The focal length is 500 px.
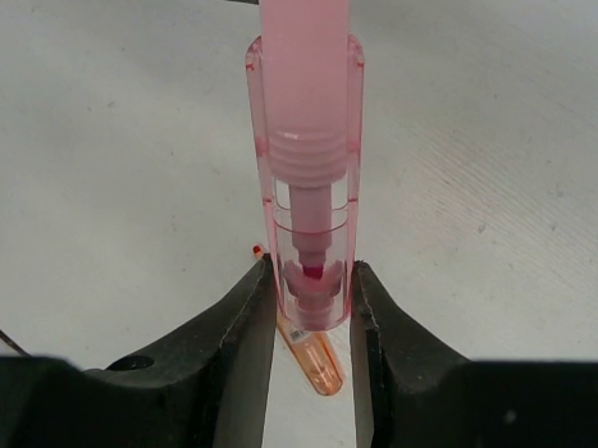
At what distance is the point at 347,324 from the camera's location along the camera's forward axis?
0.356 meters

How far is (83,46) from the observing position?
413 mm

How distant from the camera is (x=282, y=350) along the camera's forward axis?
366mm

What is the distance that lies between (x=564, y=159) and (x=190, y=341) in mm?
313

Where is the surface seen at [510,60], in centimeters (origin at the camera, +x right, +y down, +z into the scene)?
(14.6, -11.3, 33.3)

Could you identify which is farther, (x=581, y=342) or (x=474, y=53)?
(x=474, y=53)

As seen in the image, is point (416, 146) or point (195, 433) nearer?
point (195, 433)

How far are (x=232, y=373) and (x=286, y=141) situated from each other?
0.182ft

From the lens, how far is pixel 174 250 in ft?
1.276

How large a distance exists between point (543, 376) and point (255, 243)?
0.345m

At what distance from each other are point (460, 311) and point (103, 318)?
0.271 meters

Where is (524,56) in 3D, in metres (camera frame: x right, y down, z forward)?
(0.155, -0.115, 0.331)

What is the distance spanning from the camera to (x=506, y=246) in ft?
1.086

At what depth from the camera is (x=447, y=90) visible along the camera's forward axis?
0.343 meters

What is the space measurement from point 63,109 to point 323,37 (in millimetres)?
370

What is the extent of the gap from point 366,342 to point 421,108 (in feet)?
0.951

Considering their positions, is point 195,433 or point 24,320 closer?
point 195,433

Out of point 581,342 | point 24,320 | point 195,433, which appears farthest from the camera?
point 24,320

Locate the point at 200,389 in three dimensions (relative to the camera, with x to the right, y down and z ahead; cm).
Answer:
(-1.3, 2.1, 6.6)

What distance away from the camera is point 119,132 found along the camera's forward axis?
0.403 m

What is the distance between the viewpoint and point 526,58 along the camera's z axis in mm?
331

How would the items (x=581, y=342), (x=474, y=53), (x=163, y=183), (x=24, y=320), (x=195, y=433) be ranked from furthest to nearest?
(x=24, y=320) > (x=163, y=183) > (x=474, y=53) > (x=581, y=342) > (x=195, y=433)

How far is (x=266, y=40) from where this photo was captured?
107 mm
